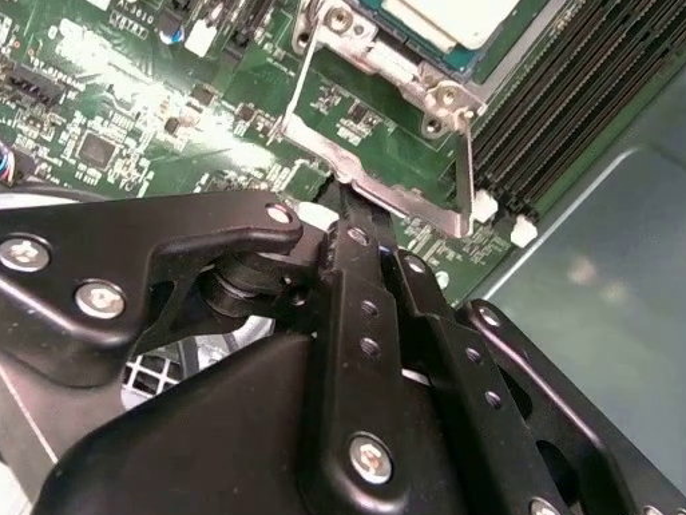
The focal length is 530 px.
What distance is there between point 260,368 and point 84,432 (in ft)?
0.08

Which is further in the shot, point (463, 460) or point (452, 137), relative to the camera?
point (452, 137)

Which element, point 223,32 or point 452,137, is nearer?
point 223,32

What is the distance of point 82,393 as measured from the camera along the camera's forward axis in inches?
2.62

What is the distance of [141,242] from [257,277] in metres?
0.03

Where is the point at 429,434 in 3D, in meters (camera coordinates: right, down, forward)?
(0.013, 0.027, 0.083)

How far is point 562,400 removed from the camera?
0.343 ft

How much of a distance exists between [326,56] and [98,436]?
152mm

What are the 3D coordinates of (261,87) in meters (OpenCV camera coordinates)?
(-0.029, -0.060, 0.182)

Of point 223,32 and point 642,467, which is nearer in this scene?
point 642,467

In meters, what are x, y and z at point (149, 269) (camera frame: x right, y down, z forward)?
(-0.029, 0.002, 0.079)

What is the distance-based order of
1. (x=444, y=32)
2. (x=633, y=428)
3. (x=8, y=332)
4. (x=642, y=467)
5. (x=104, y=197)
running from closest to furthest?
(x=8, y=332), (x=642, y=467), (x=633, y=428), (x=444, y=32), (x=104, y=197)

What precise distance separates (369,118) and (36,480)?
15.8 centimetres

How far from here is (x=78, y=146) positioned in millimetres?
188

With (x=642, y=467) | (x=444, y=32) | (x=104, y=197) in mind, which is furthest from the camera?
(x=104, y=197)

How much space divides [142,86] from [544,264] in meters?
0.17

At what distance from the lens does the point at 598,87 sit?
19.1 cm

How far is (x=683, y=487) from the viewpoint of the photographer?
134mm

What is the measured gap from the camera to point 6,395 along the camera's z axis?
63 millimetres

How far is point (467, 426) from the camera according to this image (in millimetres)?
81

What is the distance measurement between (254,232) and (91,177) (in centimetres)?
12.3

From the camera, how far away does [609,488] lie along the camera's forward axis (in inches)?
3.55

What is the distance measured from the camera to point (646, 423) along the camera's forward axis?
0.15 meters
